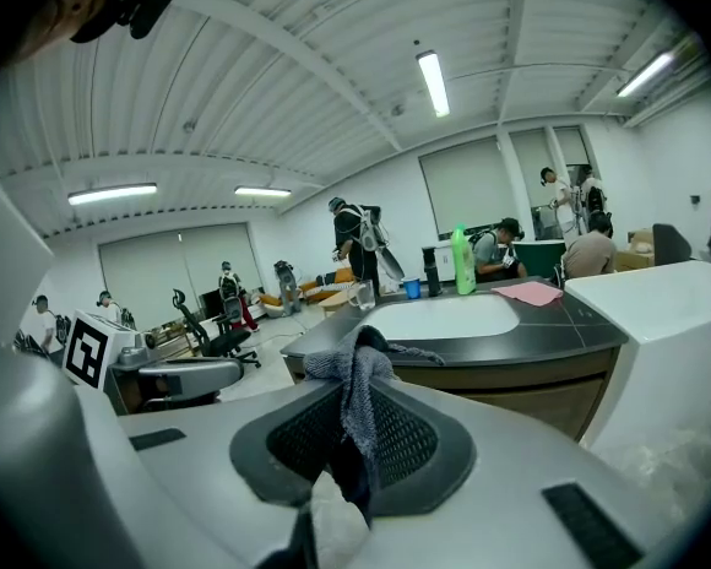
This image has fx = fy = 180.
Question: Looking at this photo, what's the depth of the spot at pixel (504, 206), in m? Number only.
Answer: 2.7

Question: Which object has the greater depth, the cloth at (356, 373) or the doors at (515, 391)?
Answer: doors

Question: For my depth test, please say which of the spot at pixel (389, 163) and the spot at pixel (305, 263) is the farther object.
Answer: spot at pixel (305, 263)

Question: Tell me the distance from the viewpoint to the spot at pixel (455, 199). (Unit: m) Number only.
Answer: 3.1

Question: Find the distance between the cloth at (356, 373) and the spot at pixel (389, 163). (Unit: m) Number only.
Answer: 4.2

Question: distance from the spot at pixel (498, 218) to the doors at (515, 391), in m? Number only.
Answer: 3.7

Question: Can you tell how far the spot at pixel (494, 164) is from the camera, in m? Number only.
Answer: 2.5

